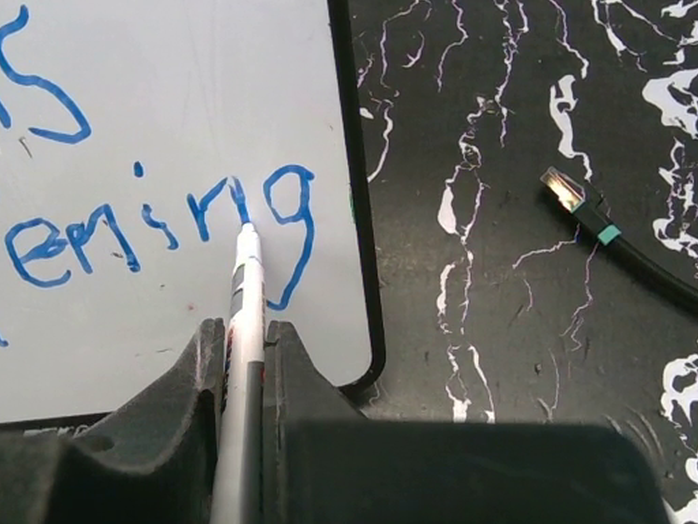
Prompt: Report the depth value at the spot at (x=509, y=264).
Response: From where the picture was taken, the spot at (x=509, y=264) is about 29.0 cm away.

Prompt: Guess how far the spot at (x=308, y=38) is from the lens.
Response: From where the picture was taken, the spot at (x=308, y=38) is about 17.2 cm away.

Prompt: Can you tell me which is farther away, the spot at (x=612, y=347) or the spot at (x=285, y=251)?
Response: From the camera's viewpoint, the farther of the spot at (x=612, y=347) and the spot at (x=285, y=251) is the spot at (x=612, y=347).

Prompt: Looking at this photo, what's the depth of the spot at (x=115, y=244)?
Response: The estimated depth of the spot at (x=115, y=244) from the camera is 20.2 cm.

